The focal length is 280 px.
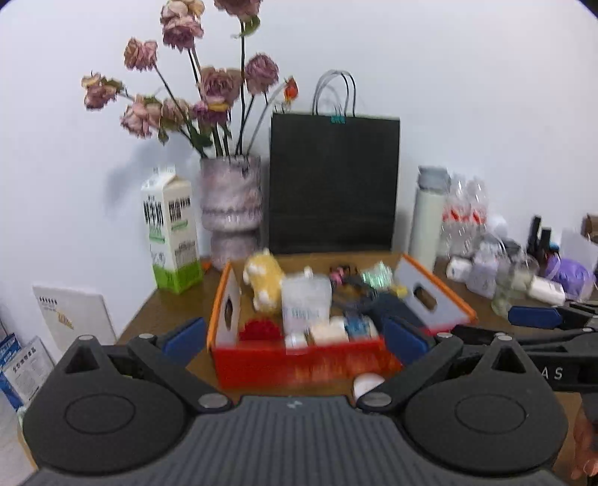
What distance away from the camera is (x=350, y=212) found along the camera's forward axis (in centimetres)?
53.5

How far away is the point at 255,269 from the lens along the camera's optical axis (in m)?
0.42

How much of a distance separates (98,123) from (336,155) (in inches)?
24.74

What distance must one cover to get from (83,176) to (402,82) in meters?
0.87

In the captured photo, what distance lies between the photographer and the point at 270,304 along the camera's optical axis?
0.40 metres

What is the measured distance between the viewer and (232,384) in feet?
0.92

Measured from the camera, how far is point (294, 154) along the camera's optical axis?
0.50 m

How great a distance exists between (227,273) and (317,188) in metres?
0.23

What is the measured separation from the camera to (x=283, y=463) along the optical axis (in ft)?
0.13

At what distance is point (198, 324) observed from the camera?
0.412ft

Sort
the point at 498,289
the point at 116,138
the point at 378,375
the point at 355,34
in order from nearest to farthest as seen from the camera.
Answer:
the point at 378,375, the point at 498,289, the point at 355,34, the point at 116,138

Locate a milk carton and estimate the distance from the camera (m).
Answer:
(172,232), 0.450 m

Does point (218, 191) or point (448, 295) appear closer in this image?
point (448, 295)

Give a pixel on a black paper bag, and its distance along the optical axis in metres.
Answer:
(333,187), 0.521 metres

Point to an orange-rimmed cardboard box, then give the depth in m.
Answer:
[299,364], 0.277 m

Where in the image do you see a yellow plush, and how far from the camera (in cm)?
(263, 277), 41.8 cm

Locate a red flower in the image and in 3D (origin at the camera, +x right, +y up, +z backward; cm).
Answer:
(260, 330), at (-4.6, -10.5, -35.4)

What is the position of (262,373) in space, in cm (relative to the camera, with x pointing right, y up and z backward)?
(-3.5, -13.2, -27.8)

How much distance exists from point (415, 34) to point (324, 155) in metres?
0.41

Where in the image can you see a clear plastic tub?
(304,299)

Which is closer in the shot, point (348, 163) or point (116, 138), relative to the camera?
point (348, 163)

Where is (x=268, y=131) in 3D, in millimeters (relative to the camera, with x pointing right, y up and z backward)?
(-60, 262, -574)

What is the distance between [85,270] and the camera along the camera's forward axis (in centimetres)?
71.1
